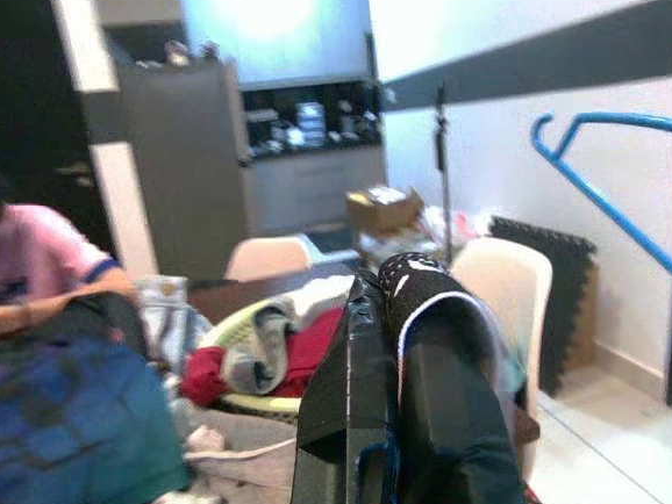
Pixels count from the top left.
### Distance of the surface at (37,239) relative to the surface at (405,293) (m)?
1.12 meters or so.

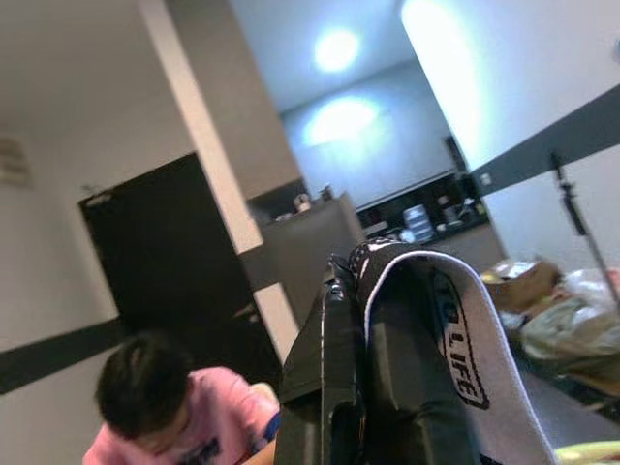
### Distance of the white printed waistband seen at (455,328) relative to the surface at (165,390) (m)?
0.83 meters or so.

